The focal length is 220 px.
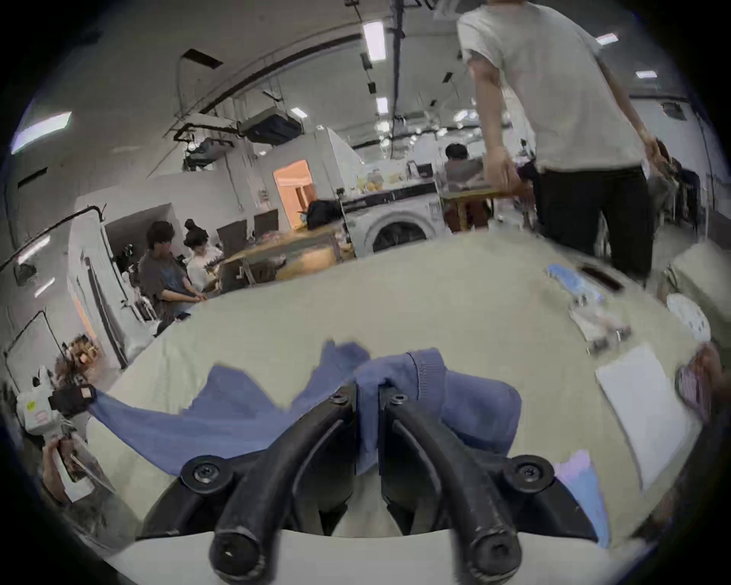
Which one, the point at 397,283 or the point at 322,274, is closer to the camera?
the point at 397,283

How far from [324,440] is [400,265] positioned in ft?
2.442

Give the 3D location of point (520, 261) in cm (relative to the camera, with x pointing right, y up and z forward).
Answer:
(46.9, 9.4, 54.5)

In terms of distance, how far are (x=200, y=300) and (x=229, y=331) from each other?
3.459 feet

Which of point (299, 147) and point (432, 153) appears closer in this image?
point (299, 147)

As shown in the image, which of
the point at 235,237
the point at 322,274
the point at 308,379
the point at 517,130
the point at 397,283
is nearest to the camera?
the point at 308,379

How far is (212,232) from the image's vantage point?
4231 millimetres

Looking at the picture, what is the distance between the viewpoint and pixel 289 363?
0.430 metres

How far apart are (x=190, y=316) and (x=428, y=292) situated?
1.234 meters

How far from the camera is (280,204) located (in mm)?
5372

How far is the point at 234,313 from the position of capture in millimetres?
805

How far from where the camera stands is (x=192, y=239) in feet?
5.060

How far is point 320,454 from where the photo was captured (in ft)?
0.187

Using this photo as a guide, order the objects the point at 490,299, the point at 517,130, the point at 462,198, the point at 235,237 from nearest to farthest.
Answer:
the point at 490,299
the point at 462,198
the point at 235,237
the point at 517,130

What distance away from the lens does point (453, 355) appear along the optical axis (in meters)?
0.333

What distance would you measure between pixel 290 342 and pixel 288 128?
5738mm

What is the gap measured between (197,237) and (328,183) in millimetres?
4403

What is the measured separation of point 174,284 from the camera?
126.0 cm

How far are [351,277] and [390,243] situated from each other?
0.618 metres

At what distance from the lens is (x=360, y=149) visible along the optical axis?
5.773m

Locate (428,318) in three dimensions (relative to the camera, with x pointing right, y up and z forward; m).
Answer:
(0.133, -0.055, 0.443)

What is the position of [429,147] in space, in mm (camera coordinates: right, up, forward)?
(2040, 4606, 5701)

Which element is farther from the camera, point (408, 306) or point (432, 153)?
point (432, 153)
